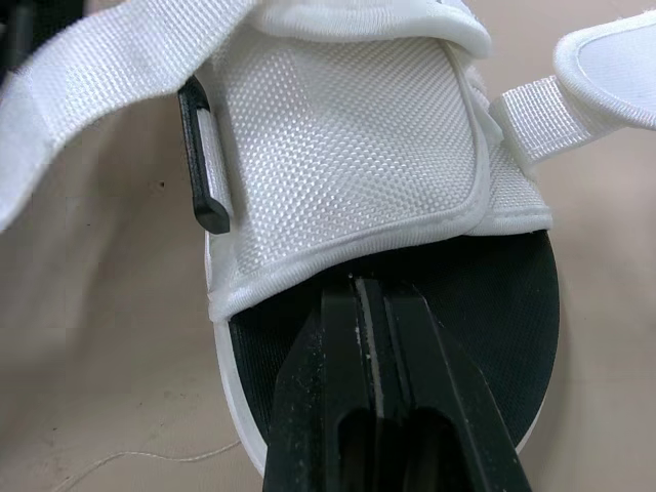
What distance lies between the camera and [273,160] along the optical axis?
0.284 ft

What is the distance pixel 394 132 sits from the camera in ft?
0.292

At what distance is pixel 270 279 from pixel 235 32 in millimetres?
56

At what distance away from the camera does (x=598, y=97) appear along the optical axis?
4.11 inches

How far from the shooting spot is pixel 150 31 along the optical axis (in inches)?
3.11

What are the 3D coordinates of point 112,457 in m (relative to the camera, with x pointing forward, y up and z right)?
(0.101, -0.054, -0.055)

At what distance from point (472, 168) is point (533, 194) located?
30mm

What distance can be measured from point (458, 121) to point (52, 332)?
12.8cm

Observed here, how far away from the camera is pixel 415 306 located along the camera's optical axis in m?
0.073

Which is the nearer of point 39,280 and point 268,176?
point 268,176

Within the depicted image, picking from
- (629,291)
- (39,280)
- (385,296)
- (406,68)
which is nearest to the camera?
(385,296)

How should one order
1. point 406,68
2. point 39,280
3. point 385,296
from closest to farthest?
point 385,296 → point 406,68 → point 39,280

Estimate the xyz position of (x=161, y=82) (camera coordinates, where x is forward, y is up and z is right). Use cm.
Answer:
(7.7, 3.2, -3.3)

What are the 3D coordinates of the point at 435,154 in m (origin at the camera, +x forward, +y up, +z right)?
(0.091, 0.021, 0.024)

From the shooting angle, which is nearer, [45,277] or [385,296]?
[385,296]

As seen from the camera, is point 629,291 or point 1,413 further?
point 629,291

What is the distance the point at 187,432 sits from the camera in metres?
0.106

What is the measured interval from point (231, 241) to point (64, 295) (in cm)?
7.1

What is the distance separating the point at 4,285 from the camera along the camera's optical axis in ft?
0.401

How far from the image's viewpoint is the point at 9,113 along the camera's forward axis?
0.261 feet

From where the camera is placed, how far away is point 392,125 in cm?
9.0

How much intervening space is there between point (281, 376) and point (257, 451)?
1.64 inches

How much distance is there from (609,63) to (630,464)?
0.370ft
